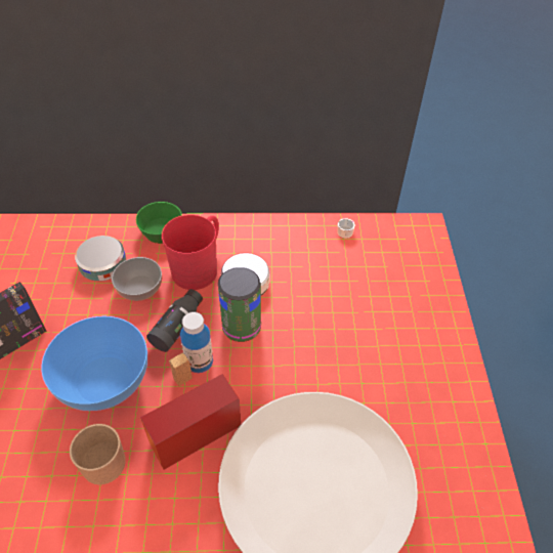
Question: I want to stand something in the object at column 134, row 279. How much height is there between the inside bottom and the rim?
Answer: 0.03 meters.

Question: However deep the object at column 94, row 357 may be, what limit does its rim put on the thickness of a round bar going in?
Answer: 0.15 meters.

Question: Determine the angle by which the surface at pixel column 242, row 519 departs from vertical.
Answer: 55°.

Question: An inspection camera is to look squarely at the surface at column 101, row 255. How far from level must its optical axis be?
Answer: 90°.

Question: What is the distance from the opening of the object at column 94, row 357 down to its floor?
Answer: 0.06 meters.

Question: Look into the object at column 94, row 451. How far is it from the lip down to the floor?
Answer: 0.05 meters.

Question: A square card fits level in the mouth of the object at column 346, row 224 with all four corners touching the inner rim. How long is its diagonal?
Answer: 0.03 meters.

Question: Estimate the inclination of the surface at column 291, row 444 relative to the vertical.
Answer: 90°.

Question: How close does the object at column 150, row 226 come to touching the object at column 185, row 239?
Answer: 0.04 meters.

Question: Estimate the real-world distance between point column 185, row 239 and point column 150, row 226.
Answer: 0.11 meters.

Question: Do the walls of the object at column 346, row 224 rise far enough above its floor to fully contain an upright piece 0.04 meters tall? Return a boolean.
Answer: False

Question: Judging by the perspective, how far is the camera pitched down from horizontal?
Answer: 50°.

